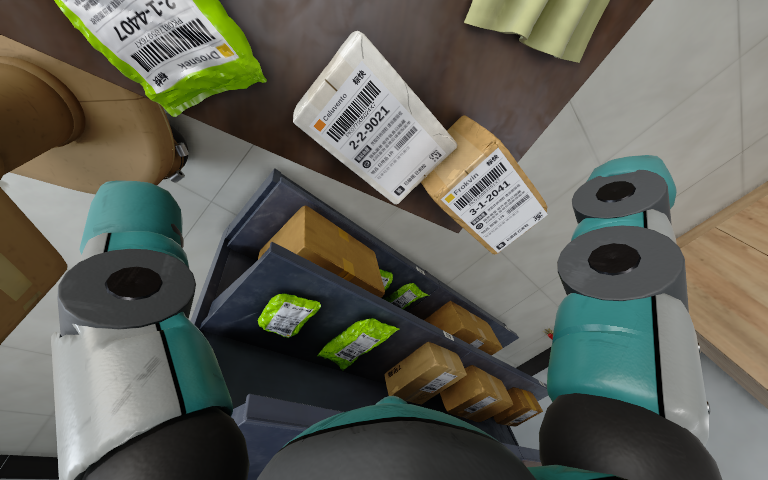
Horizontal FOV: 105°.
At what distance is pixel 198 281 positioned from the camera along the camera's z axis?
1.322m

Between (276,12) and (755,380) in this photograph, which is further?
(755,380)

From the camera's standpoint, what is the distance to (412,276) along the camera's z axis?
138.0 cm

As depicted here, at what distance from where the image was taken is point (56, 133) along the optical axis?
597 mm

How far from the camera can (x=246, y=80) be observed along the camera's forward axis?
0.282m

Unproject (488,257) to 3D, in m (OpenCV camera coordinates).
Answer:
(0.573, 0.096, 1.618)

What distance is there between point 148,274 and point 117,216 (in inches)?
0.93

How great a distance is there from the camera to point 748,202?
1717 mm

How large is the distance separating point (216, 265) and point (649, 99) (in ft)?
5.920

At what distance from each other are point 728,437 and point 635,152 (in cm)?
170.2

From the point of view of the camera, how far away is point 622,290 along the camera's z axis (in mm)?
61

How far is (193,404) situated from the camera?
0.171ft

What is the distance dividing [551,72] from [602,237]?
37.2 centimetres

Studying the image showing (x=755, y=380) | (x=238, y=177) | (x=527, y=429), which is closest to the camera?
(x=238, y=177)

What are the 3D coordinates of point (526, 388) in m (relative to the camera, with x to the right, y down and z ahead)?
(0.753, 0.785, 1.558)

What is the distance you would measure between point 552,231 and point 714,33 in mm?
937

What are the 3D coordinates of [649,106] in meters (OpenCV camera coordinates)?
(1.118, -0.562, 1.242)

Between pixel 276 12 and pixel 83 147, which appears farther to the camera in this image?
pixel 83 147

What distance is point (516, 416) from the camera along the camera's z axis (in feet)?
4.895

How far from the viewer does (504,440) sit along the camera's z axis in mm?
1621

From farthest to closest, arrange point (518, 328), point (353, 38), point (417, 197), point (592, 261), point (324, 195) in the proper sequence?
1. point (518, 328)
2. point (324, 195)
3. point (417, 197)
4. point (353, 38)
5. point (592, 261)

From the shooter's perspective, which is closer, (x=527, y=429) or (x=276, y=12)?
(x=276, y=12)

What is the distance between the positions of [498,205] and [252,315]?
72.6 centimetres
